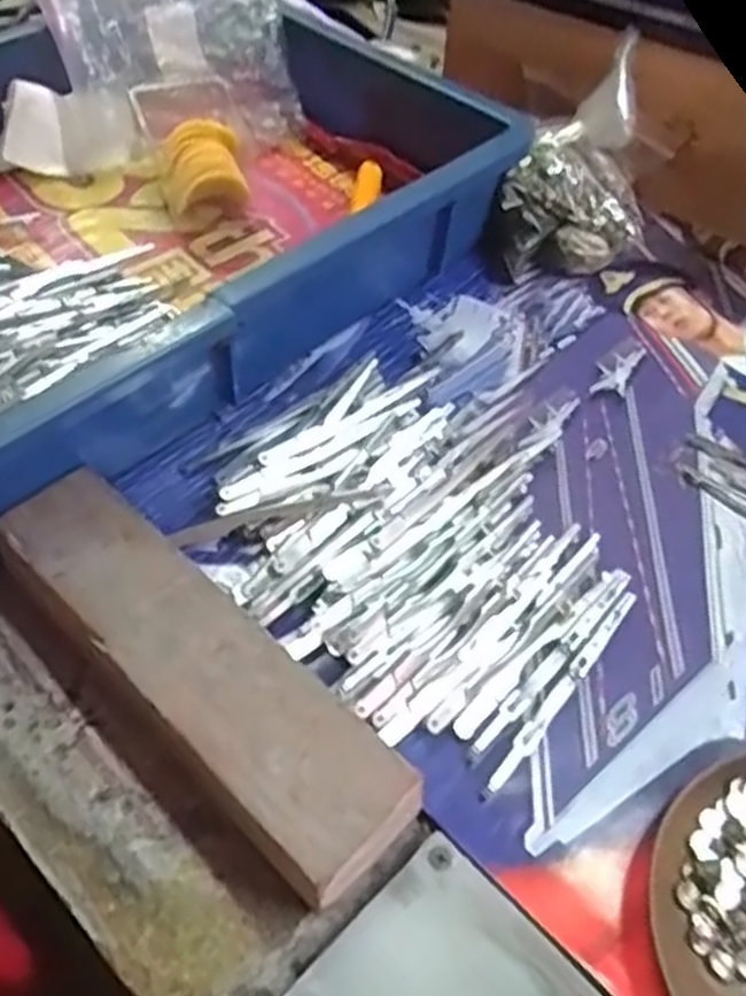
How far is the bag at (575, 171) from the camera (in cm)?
47.8
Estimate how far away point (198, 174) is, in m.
0.476
